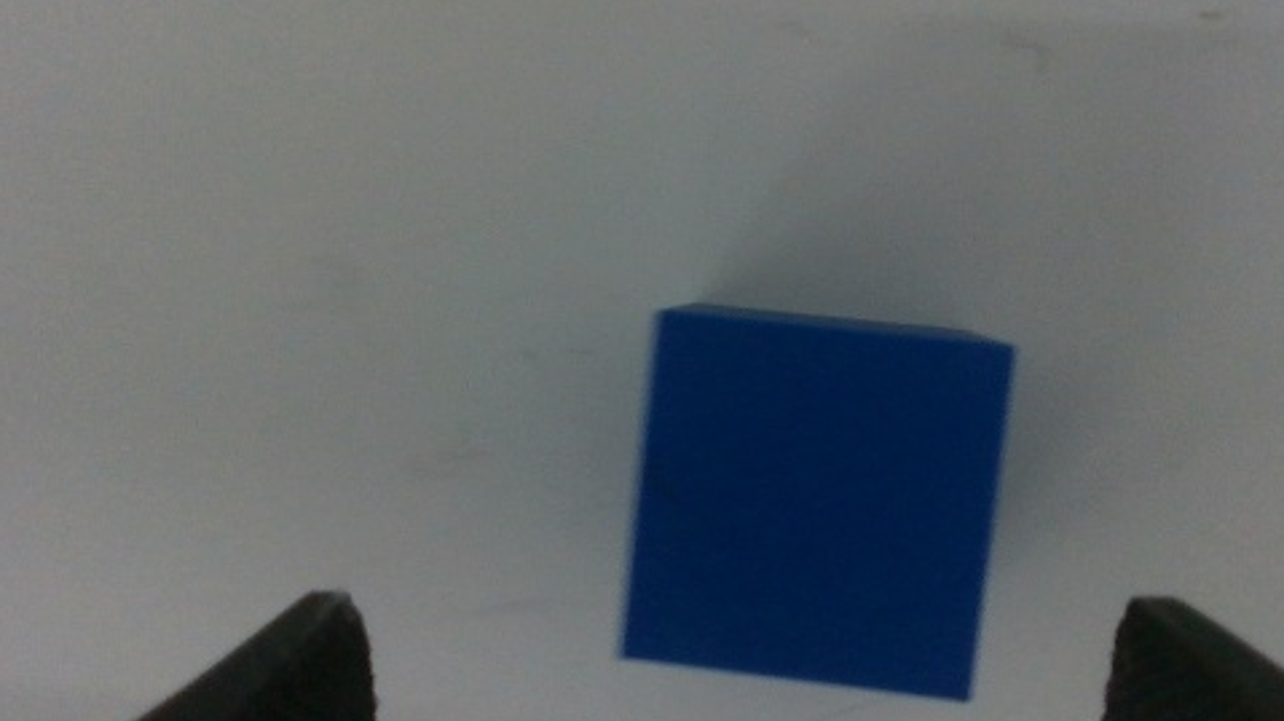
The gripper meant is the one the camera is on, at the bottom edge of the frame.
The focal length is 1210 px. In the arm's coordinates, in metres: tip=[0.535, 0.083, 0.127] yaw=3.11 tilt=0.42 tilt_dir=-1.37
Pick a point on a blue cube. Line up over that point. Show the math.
Blue cube: at (818, 499)
Spot straight below the gripper: (748, 622)
Gap right in the picture ≈ 0.009 m
Gap up in the picture ≈ 0.016 m
Picture right, in the arm's axes = (cos(yaw), sin(yaw)) = (cos(3.11), sin(3.11)) = (-1.000, 0.032)
Picture up, in the arm's axes = (-sin(yaw), cos(yaw)) = (-0.032, -1.000)
Move = gap right * picture right + gap up * picture up = 0.009 * (-1.000, 0.032) + 0.016 * (-0.032, -1.000) = (-0.010, -0.016) m
Goal = tip + move = (0.535, 0.083) + (-0.010, -0.016) = (0.525, 0.067) m
Length of the move = sqrt((-0.010)^2 + (-0.016)^2) = 0.019 m
Already lined up (within 0.02 m)? 0.019 < 0.02, so yes
